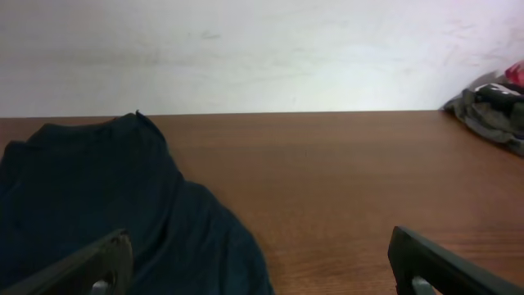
fingertip-to-navy cloth near 93,181 distance (centimeters): 36.2
